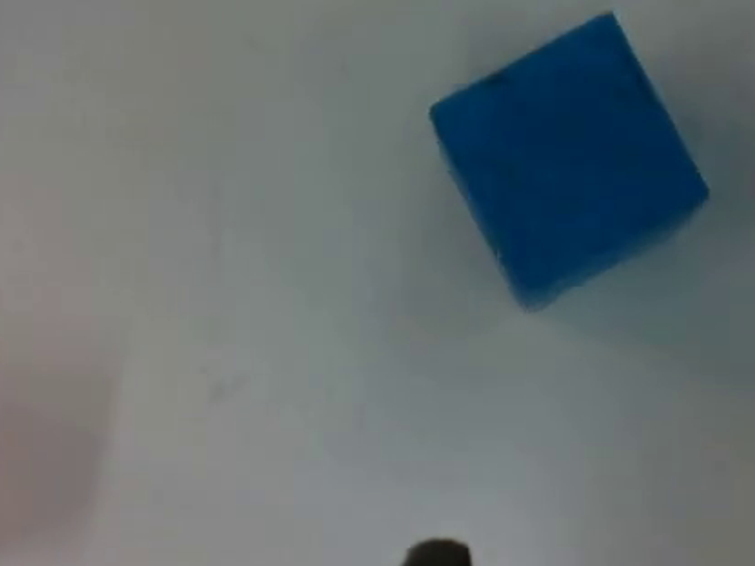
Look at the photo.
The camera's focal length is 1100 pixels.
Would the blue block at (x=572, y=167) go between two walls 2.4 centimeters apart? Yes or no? no
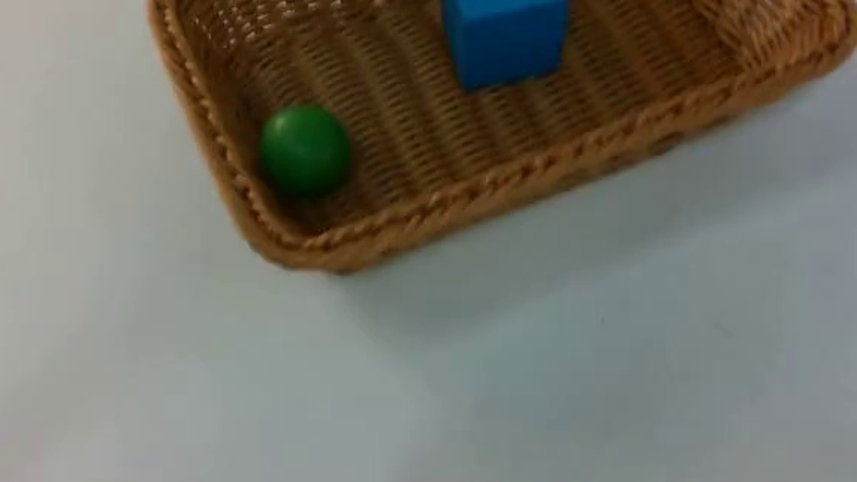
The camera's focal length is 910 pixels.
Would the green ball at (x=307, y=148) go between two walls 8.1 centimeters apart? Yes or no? yes
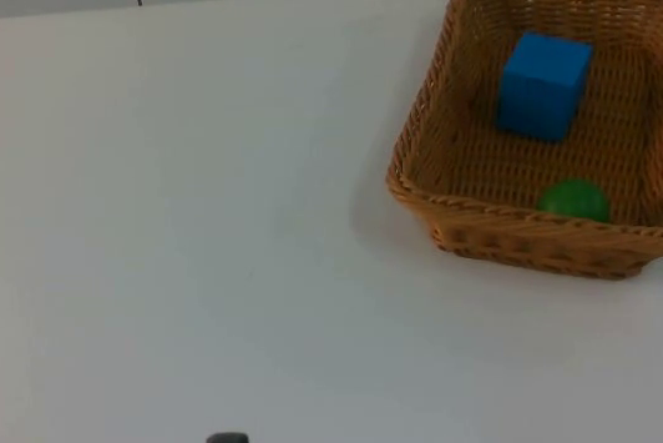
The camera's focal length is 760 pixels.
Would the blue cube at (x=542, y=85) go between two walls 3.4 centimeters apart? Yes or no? no
